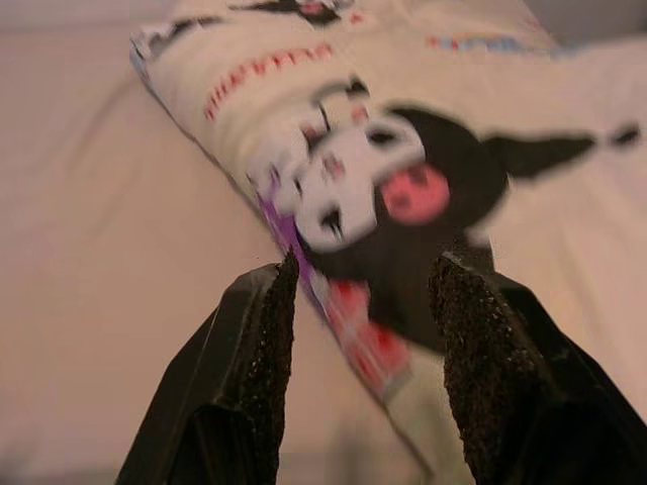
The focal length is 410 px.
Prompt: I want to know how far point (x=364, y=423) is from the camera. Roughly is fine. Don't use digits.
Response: Eleven inches

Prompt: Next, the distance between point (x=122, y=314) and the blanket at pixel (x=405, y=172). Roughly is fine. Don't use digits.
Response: Ten inches

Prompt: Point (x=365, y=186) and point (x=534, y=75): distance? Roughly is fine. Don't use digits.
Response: Nine inches

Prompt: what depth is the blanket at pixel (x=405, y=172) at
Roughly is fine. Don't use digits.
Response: Eleven inches

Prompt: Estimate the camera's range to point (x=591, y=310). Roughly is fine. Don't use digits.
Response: Eight inches

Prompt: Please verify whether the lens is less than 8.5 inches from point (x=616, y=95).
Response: No

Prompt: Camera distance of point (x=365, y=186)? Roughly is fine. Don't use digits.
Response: Eleven inches

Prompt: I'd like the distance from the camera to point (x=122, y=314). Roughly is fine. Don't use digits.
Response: Fourteen inches

